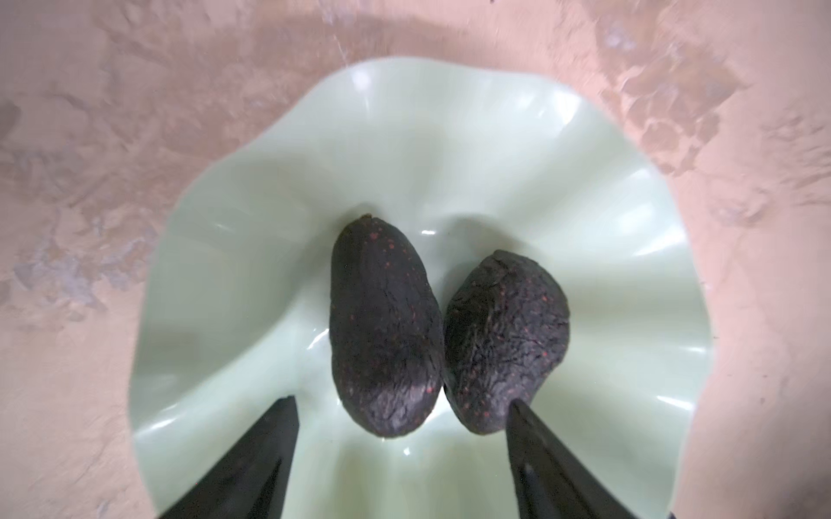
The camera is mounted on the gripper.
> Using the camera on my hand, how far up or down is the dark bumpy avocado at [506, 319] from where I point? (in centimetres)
up: 0.4 cm
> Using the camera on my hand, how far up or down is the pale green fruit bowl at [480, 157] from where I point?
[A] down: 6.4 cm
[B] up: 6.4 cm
B
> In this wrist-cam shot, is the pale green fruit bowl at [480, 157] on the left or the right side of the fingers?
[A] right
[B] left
A
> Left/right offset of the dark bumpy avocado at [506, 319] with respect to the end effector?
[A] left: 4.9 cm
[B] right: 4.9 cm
B
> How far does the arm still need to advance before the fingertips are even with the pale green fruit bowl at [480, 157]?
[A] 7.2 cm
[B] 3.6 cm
A
